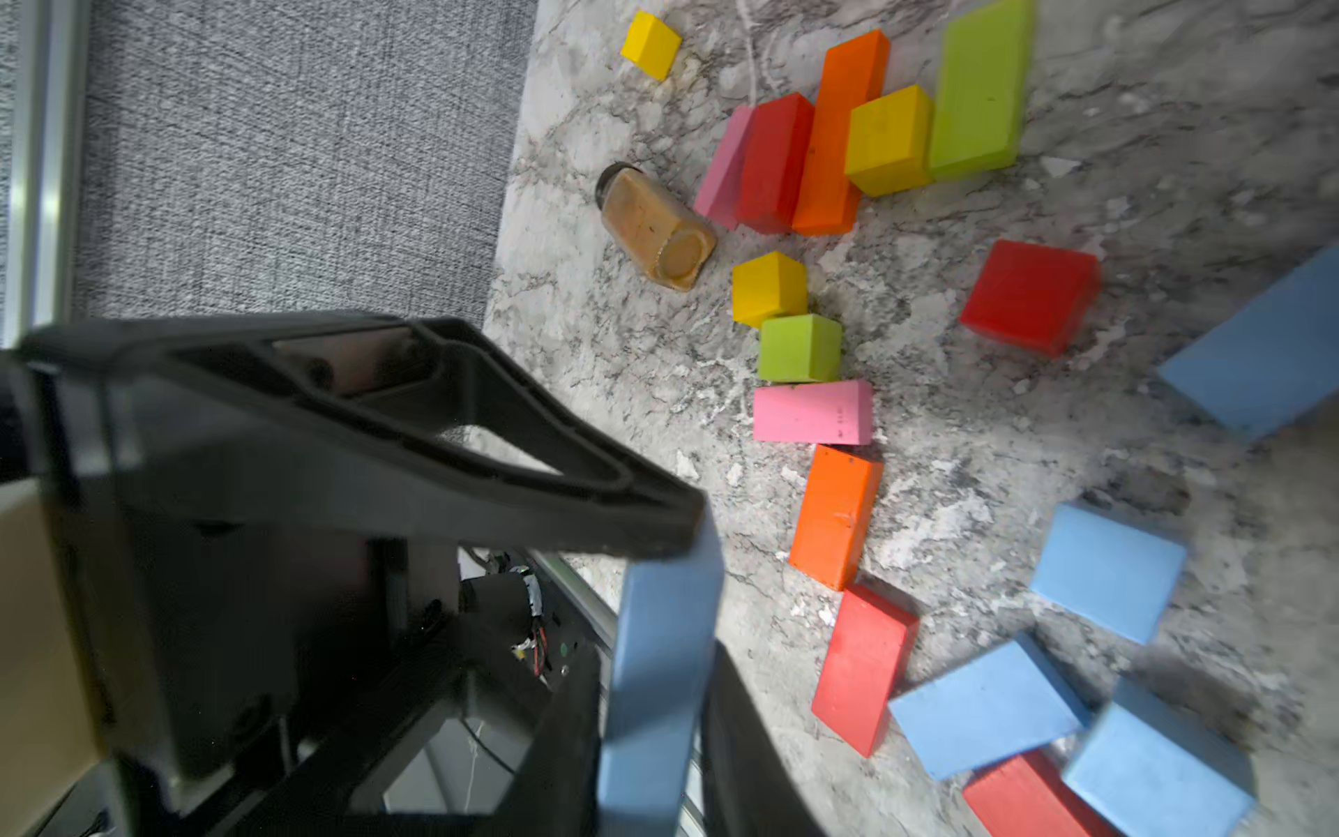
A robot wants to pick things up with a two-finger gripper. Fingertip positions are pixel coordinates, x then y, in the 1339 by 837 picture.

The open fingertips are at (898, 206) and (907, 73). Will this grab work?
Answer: Yes

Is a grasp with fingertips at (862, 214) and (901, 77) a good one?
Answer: Yes

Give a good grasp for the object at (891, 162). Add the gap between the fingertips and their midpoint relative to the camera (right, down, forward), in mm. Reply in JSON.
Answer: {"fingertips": [[837, 161], [955, 122]], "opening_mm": 53, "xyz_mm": [111, -114, 217]}

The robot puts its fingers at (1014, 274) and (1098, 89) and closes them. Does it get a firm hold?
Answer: No

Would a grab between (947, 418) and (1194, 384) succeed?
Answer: No

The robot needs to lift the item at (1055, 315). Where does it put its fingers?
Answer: [[963, 292], [1126, 330]]

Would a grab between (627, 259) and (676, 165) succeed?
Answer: Yes

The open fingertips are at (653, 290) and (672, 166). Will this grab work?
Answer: Yes

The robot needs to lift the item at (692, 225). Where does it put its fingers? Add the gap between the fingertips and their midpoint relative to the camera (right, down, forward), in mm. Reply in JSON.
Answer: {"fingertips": [[633, 282], [694, 167]], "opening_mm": 87, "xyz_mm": [7, -122, 345]}

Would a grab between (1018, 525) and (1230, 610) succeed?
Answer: Yes

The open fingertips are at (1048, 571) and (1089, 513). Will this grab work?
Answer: No

